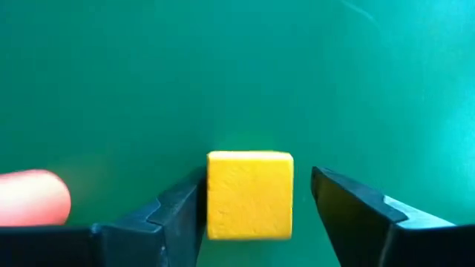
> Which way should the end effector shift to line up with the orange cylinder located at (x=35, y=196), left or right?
Left.
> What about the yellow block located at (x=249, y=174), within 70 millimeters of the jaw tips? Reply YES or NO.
YES.
